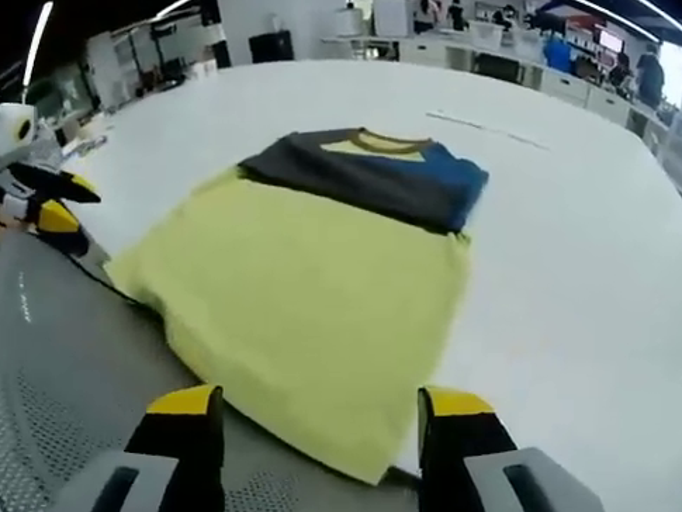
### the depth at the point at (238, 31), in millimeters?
2402

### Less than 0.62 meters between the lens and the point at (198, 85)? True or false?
False

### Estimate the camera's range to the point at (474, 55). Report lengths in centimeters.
235.7

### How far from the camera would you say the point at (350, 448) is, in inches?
6.4

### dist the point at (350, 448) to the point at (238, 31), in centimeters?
356.6

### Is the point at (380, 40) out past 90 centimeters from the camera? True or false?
True

